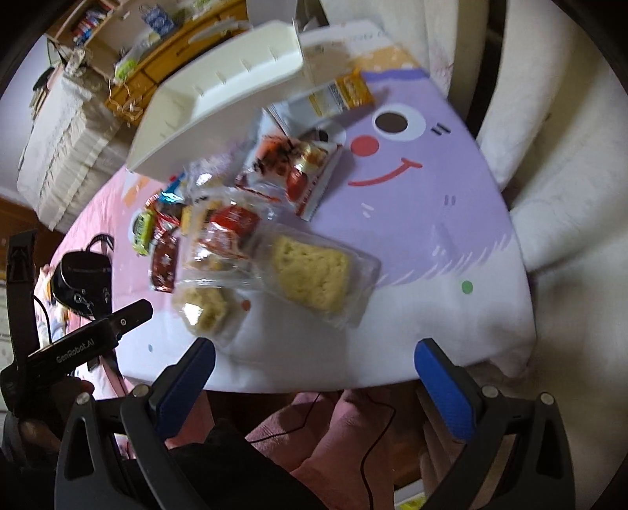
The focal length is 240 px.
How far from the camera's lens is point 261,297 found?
25.6 centimetres

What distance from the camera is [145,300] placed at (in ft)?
0.489

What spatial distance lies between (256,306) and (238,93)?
1.258 ft

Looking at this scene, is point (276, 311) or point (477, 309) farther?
point (276, 311)

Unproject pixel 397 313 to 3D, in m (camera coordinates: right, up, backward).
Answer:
(0.077, -0.041, -0.213)

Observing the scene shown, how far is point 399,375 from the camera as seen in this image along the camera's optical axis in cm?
20.3

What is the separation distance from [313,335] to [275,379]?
0.218 ft

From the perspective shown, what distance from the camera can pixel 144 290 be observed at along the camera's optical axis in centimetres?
32.8

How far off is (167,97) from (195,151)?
0.252m

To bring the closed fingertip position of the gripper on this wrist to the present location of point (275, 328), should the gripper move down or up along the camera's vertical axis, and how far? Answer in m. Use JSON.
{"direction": "down", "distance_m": 0.026}

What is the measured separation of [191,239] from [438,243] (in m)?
0.261

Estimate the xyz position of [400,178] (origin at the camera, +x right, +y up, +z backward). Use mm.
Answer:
(91, 97, -231)

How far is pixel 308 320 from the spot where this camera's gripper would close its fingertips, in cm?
10.9

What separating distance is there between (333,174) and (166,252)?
254 mm

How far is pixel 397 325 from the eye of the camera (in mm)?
211

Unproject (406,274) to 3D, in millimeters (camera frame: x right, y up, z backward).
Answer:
(86, -4, -216)

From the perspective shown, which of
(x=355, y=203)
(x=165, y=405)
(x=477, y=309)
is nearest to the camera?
(x=165, y=405)

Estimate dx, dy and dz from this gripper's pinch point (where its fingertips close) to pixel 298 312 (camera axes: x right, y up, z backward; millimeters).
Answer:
(-18, -6, -113)

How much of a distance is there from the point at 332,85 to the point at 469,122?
7.51 inches

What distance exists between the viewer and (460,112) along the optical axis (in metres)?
0.244

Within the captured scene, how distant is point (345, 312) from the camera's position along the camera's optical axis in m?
0.226

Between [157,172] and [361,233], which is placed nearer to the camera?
[361,233]

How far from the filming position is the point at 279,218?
0.266m

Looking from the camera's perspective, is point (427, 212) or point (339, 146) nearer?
point (427, 212)

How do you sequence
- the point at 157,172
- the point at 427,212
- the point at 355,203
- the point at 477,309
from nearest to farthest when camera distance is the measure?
the point at 477,309 < the point at 427,212 < the point at 355,203 < the point at 157,172

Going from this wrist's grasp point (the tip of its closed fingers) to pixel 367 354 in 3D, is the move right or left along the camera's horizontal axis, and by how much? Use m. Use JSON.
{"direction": "right", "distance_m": 0.049}

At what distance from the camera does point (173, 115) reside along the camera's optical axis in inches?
14.46
